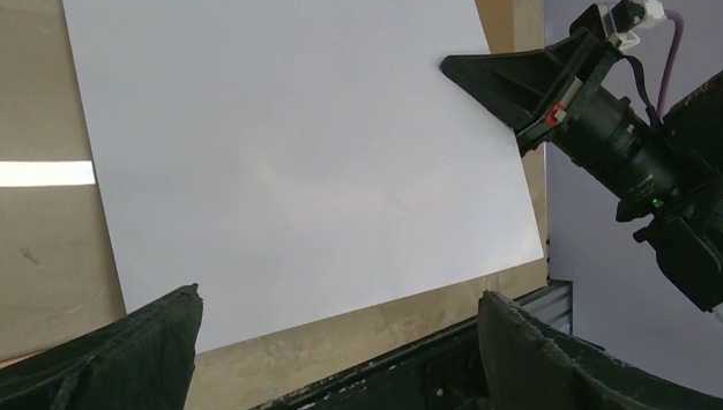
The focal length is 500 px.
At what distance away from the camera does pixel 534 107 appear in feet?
1.209

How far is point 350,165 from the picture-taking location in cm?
36.5

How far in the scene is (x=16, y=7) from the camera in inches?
10.96

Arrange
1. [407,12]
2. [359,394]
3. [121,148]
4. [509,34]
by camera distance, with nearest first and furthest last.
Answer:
[121,148], [407,12], [359,394], [509,34]

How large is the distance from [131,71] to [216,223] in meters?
0.112

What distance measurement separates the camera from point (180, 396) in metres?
0.127

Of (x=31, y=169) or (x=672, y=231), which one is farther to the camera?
(x=672, y=231)

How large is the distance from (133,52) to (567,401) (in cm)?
32.9

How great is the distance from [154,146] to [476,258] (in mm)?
238

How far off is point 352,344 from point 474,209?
0.183 metres

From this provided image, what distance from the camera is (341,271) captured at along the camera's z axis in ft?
1.137

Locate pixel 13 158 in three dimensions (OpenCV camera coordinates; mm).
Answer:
(-194, -26, 277)

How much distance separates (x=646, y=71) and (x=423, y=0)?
19.12 inches

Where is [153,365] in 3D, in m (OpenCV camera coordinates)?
(-0.046, 0.035, 0.109)

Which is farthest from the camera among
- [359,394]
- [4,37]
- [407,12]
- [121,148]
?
[359,394]

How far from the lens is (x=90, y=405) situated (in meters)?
0.084

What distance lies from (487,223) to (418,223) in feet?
0.176

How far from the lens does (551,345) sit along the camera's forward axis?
96mm

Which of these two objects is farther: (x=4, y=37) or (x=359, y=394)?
(x=359, y=394)

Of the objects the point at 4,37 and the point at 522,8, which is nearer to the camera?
the point at 4,37

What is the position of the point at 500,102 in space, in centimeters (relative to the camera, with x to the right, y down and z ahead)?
(10.4, -7.7, 37.2)

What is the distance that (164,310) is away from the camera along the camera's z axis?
0.118 metres

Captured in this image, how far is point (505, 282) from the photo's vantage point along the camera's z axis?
671mm
